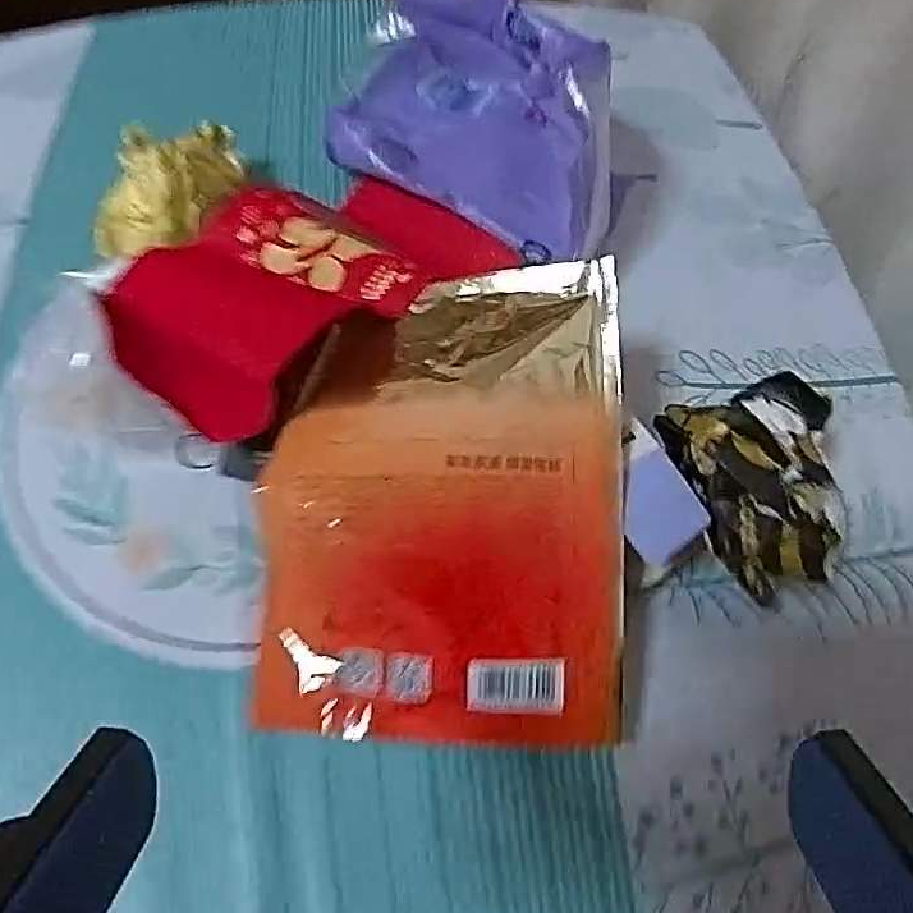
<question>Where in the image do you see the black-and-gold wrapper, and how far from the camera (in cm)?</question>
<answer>(761, 475), 24 cm</answer>
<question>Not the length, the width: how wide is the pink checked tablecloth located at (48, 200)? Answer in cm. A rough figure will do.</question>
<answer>I can't answer that: there isn't a pink checked tablecloth in the photo.</answer>
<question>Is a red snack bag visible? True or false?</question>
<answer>True</answer>
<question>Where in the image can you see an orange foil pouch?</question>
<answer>(454, 538)</answer>
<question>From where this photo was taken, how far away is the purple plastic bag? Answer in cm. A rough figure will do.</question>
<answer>Approximately 32 cm.</answer>
